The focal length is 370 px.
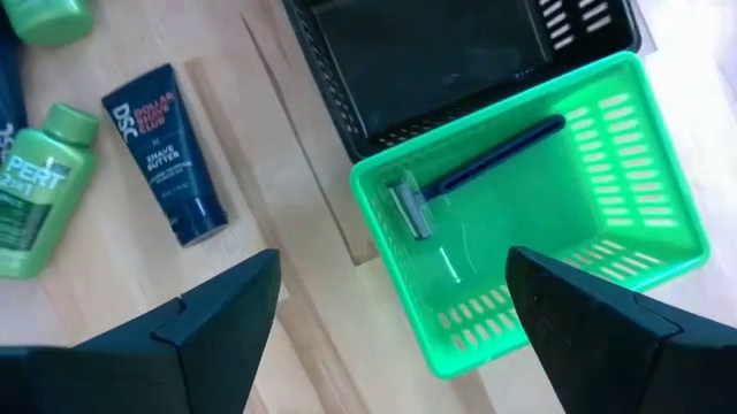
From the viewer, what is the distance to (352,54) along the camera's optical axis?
8.96 inches

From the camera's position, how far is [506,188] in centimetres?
23.7

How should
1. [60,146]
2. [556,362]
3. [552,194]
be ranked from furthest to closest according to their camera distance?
[552,194] → [60,146] → [556,362]

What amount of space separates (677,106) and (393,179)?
19.5cm

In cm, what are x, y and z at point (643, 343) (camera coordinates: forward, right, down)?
(6.2, 4.6, 2.2)

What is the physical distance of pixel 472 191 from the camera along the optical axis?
23.6 centimetres

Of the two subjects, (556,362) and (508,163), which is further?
(508,163)

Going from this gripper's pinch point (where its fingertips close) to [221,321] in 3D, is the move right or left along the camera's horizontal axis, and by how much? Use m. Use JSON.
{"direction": "left", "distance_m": 0.038}

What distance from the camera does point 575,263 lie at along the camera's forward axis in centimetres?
22.6

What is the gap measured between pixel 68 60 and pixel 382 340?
0.844 feet

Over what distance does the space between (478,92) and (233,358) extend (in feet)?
0.682

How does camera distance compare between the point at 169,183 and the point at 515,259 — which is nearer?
the point at 515,259

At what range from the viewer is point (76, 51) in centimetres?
22.3

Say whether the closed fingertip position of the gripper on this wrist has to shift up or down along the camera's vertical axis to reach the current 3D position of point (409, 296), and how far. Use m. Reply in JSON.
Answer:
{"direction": "down", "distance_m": 0.024}

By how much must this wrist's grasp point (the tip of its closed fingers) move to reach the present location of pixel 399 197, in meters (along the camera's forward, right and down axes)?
(0.108, 0.008, -0.025)

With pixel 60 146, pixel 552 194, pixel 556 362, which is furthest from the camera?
pixel 552 194

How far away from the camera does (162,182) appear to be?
209 millimetres

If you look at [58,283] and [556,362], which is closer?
[556,362]

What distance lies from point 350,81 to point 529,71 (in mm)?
111

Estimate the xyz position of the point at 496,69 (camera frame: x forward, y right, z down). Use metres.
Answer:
(0.232, 0.081, -0.086)

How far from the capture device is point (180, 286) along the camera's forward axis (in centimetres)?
23.3

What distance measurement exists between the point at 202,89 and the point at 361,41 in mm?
101

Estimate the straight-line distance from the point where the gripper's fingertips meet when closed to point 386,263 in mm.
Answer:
70

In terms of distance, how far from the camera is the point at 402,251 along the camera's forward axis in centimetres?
22.7

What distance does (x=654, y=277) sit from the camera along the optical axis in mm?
188

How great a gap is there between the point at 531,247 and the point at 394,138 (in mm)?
114

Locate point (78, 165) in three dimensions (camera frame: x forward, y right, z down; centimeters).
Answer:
(20.7, -16.0, -2.4)
